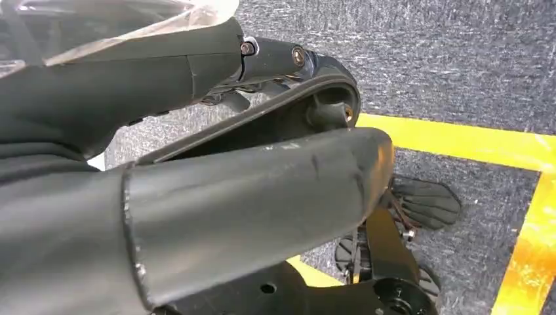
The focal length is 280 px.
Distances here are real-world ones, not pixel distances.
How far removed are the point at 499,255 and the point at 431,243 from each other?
0.114 m

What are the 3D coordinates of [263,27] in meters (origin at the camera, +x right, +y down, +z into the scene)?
(-0.049, -0.337, 0.715)

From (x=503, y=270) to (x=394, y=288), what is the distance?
0.408 m

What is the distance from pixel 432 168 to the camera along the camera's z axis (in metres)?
0.549

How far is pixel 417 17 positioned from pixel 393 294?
0.492 m

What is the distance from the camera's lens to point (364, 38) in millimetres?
582

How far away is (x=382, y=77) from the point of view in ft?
1.885

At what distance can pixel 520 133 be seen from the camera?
0.464m

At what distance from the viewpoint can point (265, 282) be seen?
0.165 metres

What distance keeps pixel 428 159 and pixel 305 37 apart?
0.385 meters

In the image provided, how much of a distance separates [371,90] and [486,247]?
0.375 m

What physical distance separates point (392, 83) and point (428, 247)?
347 millimetres

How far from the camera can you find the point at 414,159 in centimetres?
56.6

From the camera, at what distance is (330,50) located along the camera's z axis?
24.79 inches

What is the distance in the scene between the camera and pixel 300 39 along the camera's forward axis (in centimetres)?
66.9

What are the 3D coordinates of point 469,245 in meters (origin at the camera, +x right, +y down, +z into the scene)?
(0.360, 0.167, 0.538)

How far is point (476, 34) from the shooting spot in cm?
47.3

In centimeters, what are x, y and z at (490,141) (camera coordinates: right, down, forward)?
(36.4, -3.1, 48.7)
